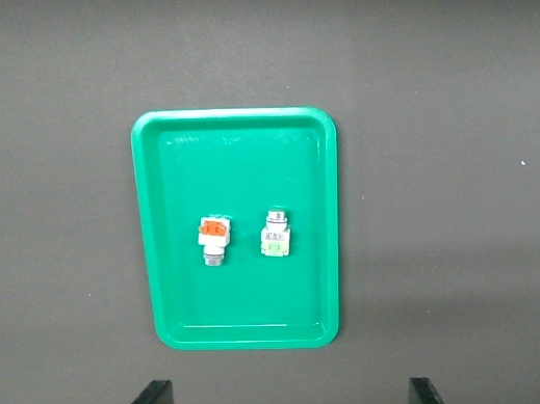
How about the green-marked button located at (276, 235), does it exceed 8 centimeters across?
No
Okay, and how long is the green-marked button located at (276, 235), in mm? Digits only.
62
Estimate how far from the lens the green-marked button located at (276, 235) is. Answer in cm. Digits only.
54.2
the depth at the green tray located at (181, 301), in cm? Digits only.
59.4
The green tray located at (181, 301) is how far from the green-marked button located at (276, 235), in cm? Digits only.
18.2
